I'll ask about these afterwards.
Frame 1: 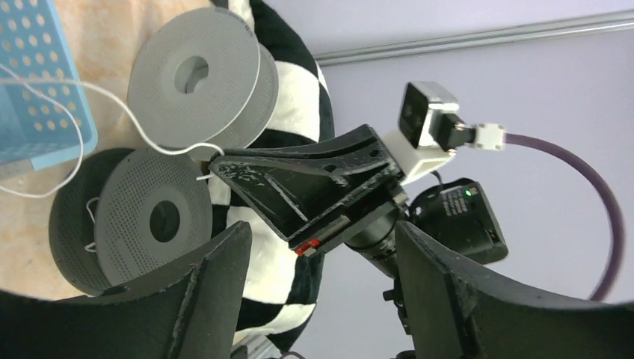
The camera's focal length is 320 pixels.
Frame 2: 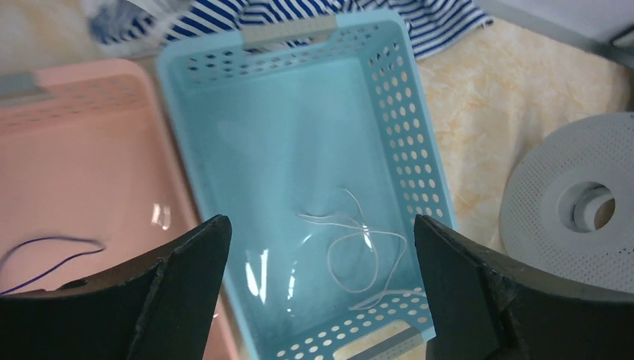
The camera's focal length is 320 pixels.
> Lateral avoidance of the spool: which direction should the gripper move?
left
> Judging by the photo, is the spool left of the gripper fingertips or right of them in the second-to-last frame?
left
